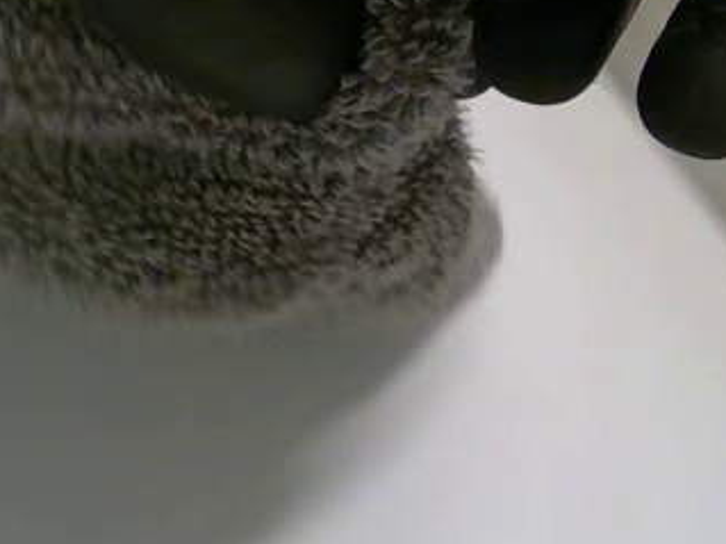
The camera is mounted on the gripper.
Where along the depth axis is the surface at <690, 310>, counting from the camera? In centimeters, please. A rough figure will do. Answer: 51
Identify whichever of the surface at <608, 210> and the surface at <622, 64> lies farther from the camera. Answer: surface at <622, 64>
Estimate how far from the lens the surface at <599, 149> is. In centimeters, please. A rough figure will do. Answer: 53
